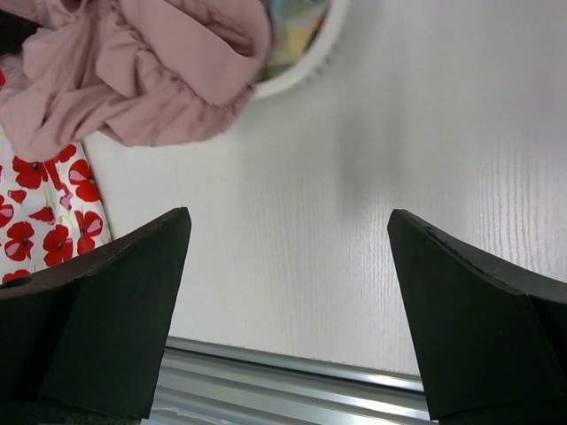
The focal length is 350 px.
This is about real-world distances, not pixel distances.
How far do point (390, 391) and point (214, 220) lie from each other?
24.5 cm

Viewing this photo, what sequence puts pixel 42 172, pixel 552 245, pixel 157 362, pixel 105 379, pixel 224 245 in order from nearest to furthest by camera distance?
1. pixel 105 379
2. pixel 157 362
3. pixel 552 245
4. pixel 224 245
5. pixel 42 172

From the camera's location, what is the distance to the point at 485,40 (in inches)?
11.05

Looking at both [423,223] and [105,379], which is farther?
[423,223]

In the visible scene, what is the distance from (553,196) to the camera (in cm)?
26.3

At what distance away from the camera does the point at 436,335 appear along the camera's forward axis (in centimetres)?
10.5

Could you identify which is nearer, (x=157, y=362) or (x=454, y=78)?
(x=157, y=362)

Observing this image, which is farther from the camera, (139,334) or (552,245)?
(552,245)

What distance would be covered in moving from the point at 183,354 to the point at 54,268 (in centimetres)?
35.9

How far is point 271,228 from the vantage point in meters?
0.359

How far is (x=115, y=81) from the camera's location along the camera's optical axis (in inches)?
9.99

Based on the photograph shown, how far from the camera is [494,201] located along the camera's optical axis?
0.915 ft

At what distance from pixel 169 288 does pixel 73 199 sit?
16.06 inches

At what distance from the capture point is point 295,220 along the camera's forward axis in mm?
348

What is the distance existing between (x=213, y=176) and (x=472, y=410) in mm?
339

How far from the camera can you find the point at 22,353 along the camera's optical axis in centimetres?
6.1

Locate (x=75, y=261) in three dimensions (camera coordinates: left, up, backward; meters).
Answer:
(0.057, -0.013, -0.092)

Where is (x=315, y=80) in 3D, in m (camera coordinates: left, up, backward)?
(-0.028, 0.132, -0.338)

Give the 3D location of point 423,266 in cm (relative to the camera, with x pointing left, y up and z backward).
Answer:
(-4.5, -1.7, -11.4)

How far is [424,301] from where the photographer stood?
114mm

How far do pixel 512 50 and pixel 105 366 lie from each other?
0.338 m

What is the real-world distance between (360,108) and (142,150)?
0.887 ft

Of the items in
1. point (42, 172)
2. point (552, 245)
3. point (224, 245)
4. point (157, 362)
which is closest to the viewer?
point (157, 362)
